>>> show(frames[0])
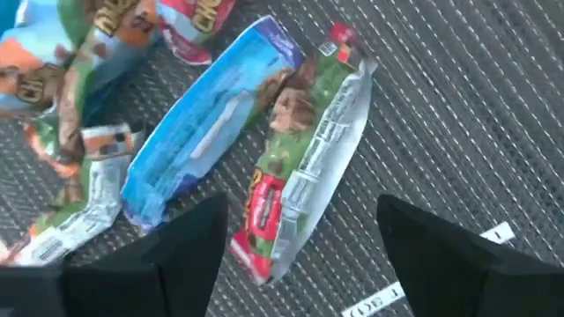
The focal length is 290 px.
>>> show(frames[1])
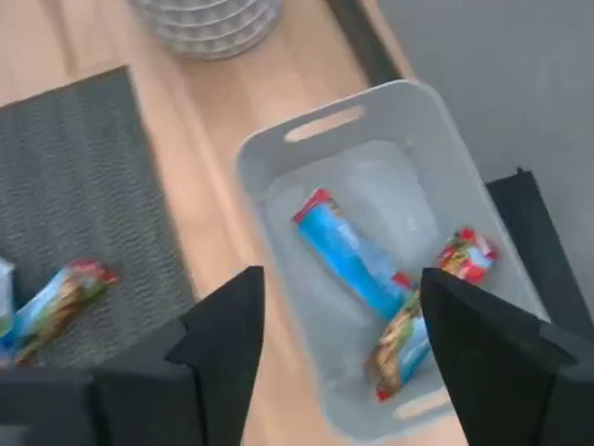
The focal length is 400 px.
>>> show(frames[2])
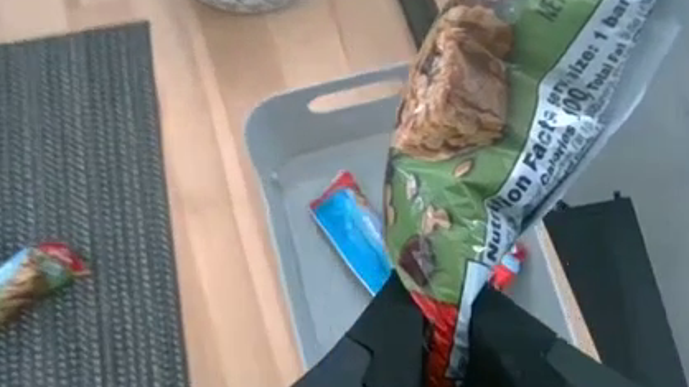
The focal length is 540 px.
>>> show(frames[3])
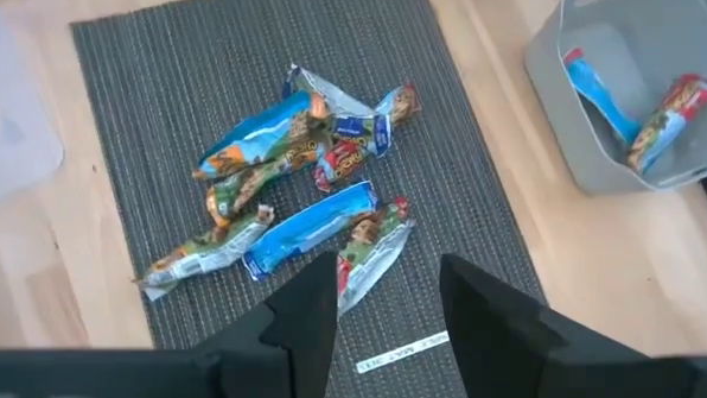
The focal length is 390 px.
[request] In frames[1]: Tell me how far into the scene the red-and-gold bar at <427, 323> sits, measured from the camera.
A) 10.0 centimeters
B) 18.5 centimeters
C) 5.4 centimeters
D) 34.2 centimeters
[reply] A
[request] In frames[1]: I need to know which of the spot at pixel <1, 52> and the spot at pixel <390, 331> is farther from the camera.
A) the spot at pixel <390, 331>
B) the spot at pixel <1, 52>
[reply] B
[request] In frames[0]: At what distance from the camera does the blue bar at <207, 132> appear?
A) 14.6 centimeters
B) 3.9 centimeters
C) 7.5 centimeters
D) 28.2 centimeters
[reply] A
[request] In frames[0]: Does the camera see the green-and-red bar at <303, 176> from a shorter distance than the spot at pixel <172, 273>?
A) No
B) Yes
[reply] A
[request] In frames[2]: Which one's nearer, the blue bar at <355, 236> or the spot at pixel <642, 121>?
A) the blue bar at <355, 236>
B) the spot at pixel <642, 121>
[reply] A
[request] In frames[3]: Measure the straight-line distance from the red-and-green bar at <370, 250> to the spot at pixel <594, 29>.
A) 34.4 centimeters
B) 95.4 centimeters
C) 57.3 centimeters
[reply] A
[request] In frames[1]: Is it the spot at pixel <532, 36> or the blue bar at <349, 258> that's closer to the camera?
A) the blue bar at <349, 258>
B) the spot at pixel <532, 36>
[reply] A
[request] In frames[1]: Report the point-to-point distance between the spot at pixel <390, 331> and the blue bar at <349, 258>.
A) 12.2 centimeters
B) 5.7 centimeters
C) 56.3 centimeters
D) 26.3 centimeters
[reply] B
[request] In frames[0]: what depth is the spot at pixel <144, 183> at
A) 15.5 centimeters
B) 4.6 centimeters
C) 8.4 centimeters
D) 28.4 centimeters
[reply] A
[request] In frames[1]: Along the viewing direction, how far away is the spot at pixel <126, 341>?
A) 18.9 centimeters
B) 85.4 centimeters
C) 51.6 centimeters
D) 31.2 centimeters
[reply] D
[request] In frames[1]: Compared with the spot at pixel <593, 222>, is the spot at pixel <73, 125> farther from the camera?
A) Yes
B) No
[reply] B
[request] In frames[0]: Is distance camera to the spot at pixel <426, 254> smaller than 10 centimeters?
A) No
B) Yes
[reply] B
